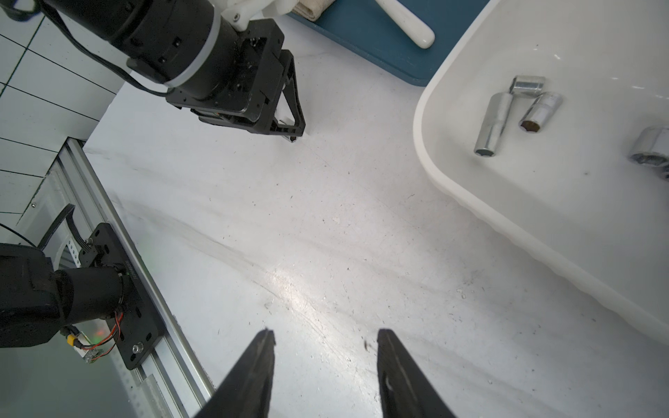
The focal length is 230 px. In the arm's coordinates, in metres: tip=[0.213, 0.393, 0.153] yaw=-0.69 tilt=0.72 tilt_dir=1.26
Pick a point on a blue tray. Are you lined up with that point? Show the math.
Blue tray: at (354, 22)
Spot straight below the gripper: (373, 296)
Gap right in the picture ~ -0.011 m
Gap up in the picture ~ 0.282 m
Picture right, in the arm's axes = (cos(yaw), sin(yaw)) = (cos(-0.69), sin(-0.69)) = (0.771, -0.637)
Picture up, in the arm's axes = (-sin(yaw), cos(yaw)) = (0.637, 0.771)
Move = gap right * picture right + gap up * picture up = -0.011 * (0.771, -0.637) + 0.282 * (0.637, 0.771) = (0.171, 0.224) m
New position = tip + move = (0.213, 0.393) + (0.171, 0.224) = (0.384, 0.617) m
Distance to move = sqrt(0.171**2 + 0.224**2) = 0.282 m
Lined up (within 0.02 m)? 0.282 >= 0.02, so no
